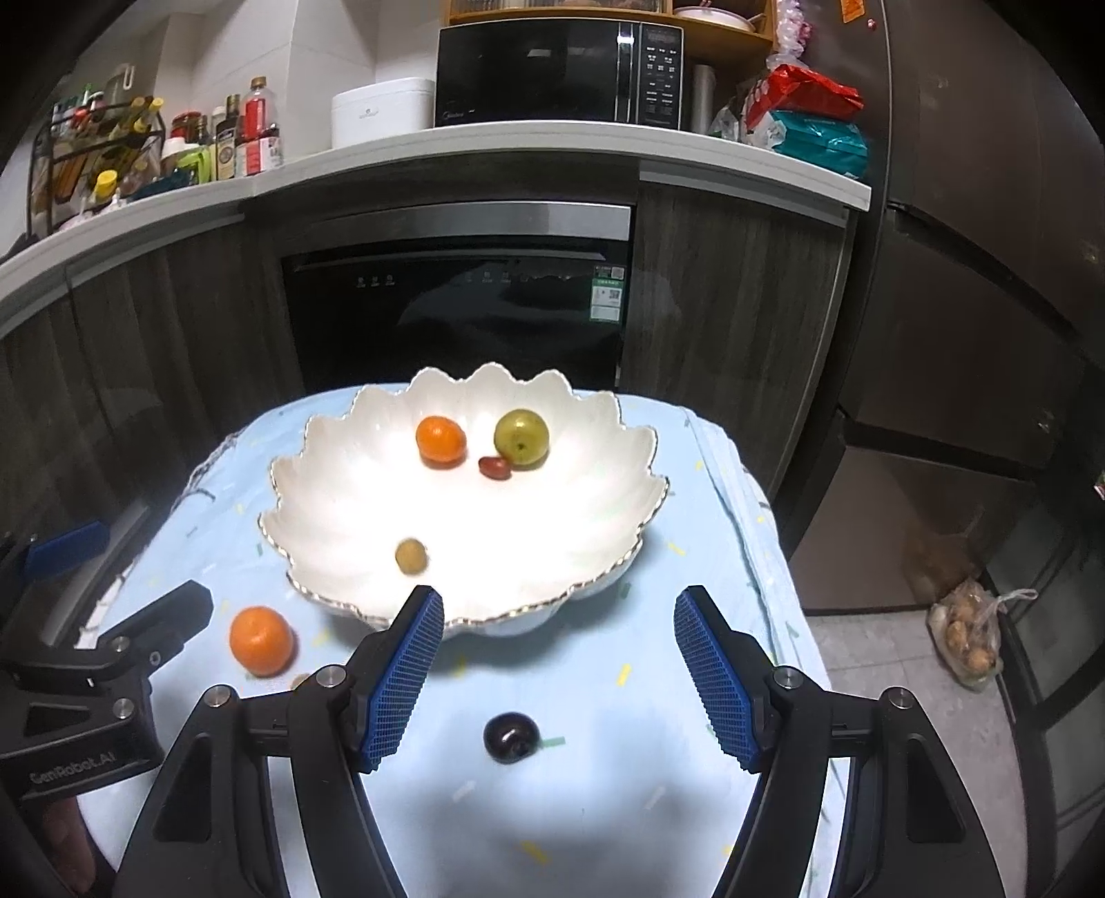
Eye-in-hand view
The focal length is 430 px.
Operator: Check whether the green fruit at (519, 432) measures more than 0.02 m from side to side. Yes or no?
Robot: yes
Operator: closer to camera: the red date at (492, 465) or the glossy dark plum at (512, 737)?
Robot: the glossy dark plum
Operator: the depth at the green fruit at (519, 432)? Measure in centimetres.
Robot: 34.9 cm
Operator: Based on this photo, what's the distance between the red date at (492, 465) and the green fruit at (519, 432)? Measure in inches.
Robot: 1.4 in
